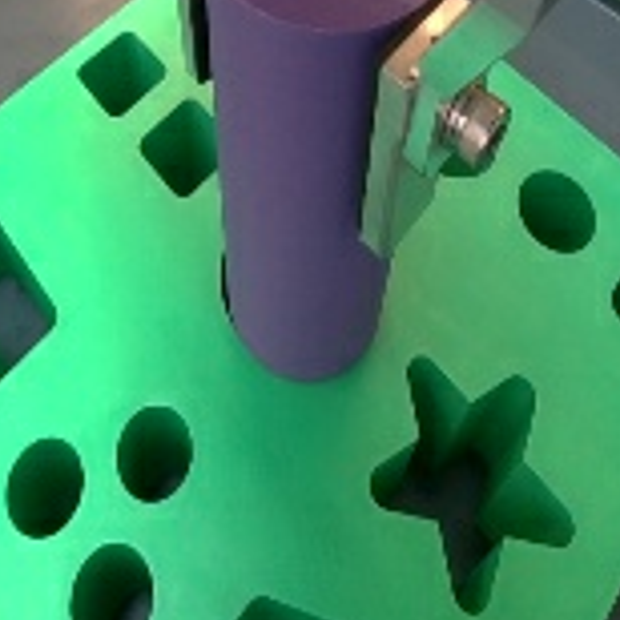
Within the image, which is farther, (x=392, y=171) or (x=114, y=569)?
(x=114, y=569)

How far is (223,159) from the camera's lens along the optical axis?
0.488 feet

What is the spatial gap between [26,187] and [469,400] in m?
0.160

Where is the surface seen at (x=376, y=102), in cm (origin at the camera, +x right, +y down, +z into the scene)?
(1.3, -3.1, 12.5)

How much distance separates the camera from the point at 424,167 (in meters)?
0.119

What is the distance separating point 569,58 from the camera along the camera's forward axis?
0.326 m

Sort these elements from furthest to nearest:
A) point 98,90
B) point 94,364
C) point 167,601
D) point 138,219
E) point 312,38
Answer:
point 98,90 → point 138,219 → point 94,364 → point 167,601 → point 312,38

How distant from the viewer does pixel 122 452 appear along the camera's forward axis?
189 millimetres

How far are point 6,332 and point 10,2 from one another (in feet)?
0.511

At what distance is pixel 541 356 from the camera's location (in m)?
0.205

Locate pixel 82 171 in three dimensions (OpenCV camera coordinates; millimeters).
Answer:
(-82, -38, 220)

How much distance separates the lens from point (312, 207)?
0.141m

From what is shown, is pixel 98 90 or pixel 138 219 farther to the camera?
pixel 98 90

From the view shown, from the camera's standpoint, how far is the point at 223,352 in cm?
19.7

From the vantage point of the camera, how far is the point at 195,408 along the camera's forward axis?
0.190 metres

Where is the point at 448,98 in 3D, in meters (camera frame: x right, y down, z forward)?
(0.024, -0.028, 0.109)

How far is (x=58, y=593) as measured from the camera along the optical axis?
167 mm

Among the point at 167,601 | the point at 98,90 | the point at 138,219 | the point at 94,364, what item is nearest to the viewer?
the point at 167,601

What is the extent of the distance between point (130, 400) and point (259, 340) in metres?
0.042

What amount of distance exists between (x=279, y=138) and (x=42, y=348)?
0.108m

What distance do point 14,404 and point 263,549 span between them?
0.270ft

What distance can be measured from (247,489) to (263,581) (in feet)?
0.065

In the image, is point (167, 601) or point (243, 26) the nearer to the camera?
point (243, 26)
